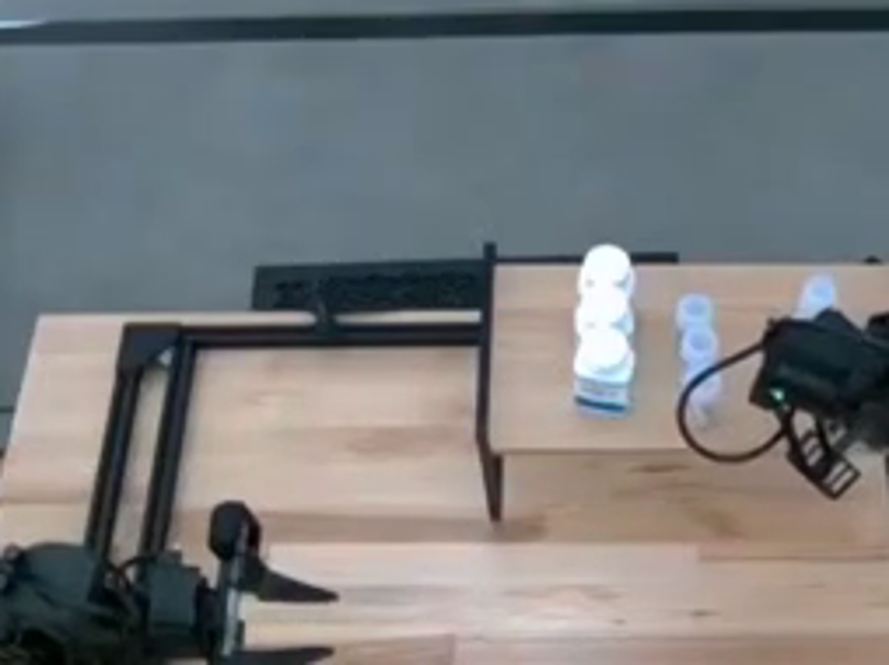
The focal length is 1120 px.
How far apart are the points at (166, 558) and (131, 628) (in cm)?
7.6
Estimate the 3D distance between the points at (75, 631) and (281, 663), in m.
0.148
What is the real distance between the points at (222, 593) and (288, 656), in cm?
7.3
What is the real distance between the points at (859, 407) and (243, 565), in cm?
47.5
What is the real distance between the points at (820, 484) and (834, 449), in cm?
3.0
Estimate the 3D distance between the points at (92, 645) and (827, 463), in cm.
58.8
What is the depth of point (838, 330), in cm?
85.6
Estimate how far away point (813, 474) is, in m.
0.898
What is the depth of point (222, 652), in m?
0.859
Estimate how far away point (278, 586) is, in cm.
87.0
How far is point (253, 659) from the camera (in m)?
0.843
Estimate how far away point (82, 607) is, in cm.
79.1
